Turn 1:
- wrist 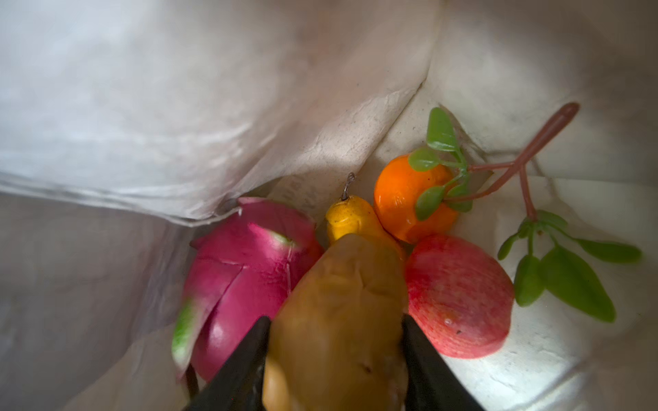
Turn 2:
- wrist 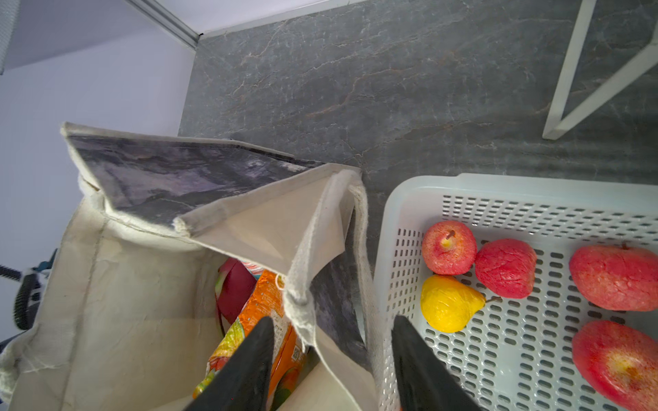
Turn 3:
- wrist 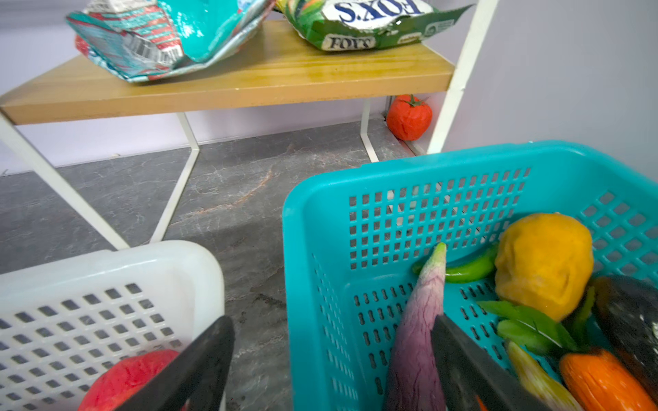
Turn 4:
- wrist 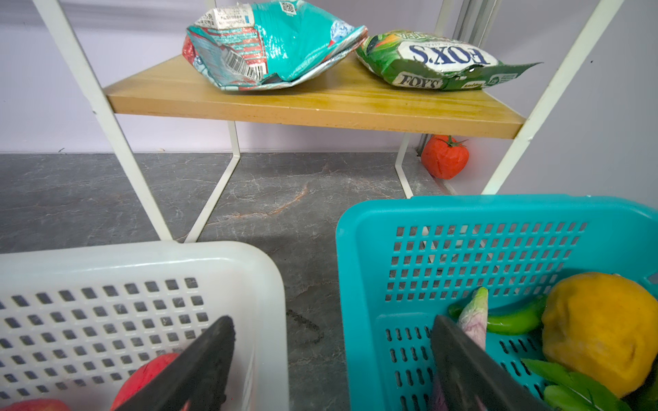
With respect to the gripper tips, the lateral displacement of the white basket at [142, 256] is 10.5 cm to the left.
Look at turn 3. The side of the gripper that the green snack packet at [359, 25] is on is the right.
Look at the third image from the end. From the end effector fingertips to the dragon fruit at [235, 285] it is 24.9 cm.
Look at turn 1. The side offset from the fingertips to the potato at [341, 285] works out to 0.5 cm to the right.
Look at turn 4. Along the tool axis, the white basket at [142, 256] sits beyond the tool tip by 4.1 cm.
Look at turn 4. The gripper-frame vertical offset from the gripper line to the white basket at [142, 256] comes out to 0.2 cm up.
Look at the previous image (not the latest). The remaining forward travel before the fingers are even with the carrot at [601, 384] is 1.7 cm.
